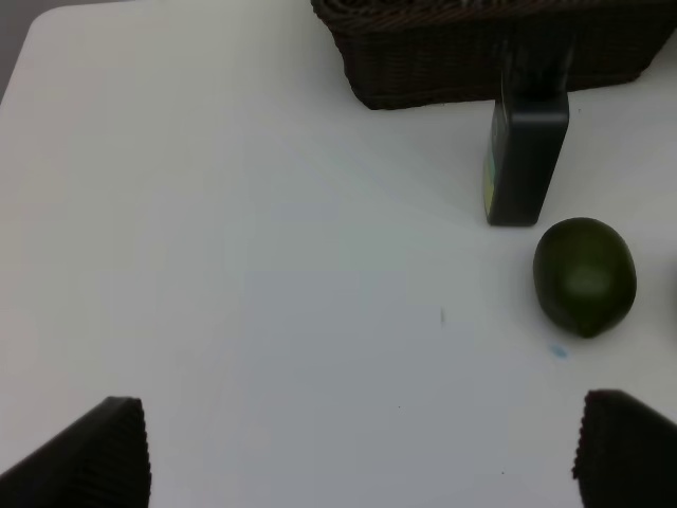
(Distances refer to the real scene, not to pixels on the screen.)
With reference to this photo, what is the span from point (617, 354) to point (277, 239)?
0.230 metres

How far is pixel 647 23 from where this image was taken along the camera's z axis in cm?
45.8

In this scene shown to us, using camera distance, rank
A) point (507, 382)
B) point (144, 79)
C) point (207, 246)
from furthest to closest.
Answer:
point (144, 79)
point (207, 246)
point (507, 382)

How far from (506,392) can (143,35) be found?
0.443 m

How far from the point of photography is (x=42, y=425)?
1.235ft

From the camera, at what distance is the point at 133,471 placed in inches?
4.31

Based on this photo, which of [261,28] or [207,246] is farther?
[261,28]

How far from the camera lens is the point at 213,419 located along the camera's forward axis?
0.375 meters

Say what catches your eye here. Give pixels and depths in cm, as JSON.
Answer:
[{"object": "bottle", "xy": [526, 148], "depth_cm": 38.1}]

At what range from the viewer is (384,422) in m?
0.369

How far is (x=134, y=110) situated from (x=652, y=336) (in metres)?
0.418

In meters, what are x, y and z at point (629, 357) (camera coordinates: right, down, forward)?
(0.171, 0.059, 0.388)

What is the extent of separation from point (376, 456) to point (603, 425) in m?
0.267

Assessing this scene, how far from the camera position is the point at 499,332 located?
1.312ft

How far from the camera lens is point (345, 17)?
1.406 feet

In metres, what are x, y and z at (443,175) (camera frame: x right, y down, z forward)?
(0.074, -0.061, 0.476)

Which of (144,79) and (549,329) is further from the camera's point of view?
(144,79)

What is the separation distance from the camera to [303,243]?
1.459 ft
